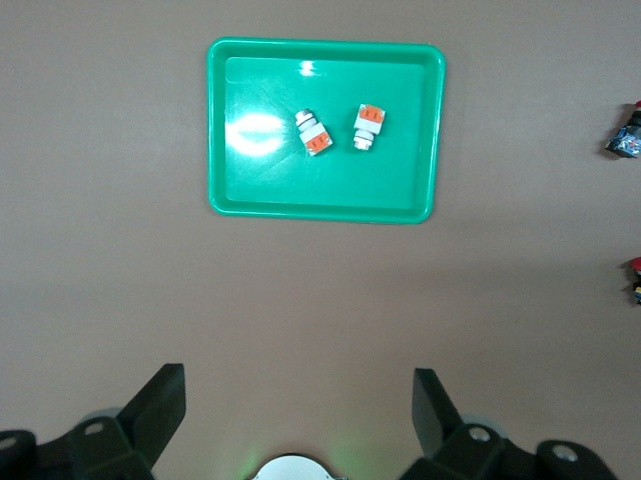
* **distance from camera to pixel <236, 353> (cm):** 65.7
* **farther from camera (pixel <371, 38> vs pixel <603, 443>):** pixel <603, 443>
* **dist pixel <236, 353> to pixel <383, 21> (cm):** 56.7
